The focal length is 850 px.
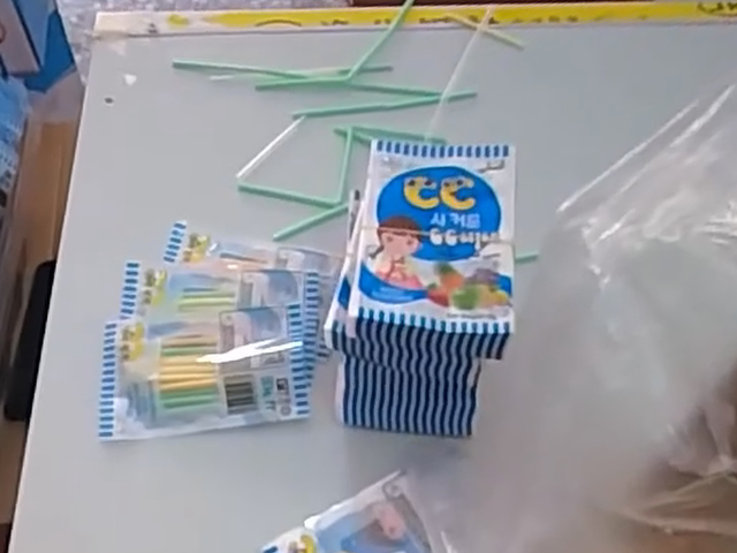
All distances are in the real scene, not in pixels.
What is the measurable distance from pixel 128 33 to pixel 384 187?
29.4cm

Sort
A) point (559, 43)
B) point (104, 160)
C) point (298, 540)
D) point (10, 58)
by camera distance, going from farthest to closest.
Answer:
point (10, 58) > point (559, 43) > point (104, 160) > point (298, 540)

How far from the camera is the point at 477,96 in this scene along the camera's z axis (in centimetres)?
57.8

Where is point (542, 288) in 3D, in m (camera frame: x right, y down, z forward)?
(0.052, 0.004, 0.254)

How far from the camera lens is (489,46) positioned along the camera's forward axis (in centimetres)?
59.4

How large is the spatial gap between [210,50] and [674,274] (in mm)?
443

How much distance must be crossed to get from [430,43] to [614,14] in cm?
14.3

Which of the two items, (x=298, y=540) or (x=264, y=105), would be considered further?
(x=264, y=105)

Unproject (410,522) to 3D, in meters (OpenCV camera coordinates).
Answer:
(0.019, 0.111, 0.385)

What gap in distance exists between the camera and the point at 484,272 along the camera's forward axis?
14.76 inches

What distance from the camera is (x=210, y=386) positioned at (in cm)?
42.5

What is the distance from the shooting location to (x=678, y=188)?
0.240 m

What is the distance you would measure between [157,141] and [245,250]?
117 mm

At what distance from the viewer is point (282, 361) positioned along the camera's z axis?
1.396 ft

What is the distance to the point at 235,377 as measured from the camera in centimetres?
42.3

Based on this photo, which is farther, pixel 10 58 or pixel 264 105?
pixel 10 58

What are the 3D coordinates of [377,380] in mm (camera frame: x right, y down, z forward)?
(4, 50, 404)

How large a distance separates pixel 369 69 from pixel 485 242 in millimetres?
237

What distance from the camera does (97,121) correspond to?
1.799 feet

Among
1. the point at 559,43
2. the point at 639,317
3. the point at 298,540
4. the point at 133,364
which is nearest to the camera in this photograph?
the point at 639,317

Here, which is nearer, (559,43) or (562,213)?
(562,213)

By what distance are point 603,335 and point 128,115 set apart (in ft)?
1.322

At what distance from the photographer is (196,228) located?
487 millimetres
